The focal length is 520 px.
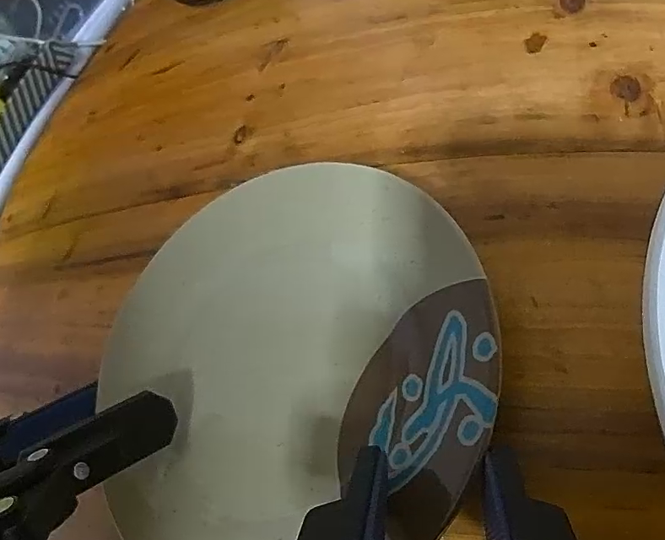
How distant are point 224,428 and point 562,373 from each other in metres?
0.104

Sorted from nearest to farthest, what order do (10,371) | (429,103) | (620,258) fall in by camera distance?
(620,258)
(429,103)
(10,371)

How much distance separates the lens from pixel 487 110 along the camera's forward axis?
0.604 feet

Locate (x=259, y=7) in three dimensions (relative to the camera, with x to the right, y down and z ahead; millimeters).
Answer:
(-55, -177, 317)

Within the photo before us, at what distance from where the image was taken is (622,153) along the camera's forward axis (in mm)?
151

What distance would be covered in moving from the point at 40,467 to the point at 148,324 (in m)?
0.073

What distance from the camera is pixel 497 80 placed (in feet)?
0.622

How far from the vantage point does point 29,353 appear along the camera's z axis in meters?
0.259

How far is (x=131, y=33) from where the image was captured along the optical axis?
424 millimetres

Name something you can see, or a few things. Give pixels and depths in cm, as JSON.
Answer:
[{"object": "grey plate", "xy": [277, 362], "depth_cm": 15.9}]

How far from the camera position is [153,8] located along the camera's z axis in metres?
0.435

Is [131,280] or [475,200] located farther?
[131,280]

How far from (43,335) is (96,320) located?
5.3 centimetres

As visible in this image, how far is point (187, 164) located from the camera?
25.6 cm

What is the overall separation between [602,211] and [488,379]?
71mm

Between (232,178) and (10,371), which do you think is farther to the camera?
(10,371)

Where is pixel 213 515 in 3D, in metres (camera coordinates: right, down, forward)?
(-0.039, 0.073, 0.145)

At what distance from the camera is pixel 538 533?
7.6 cm
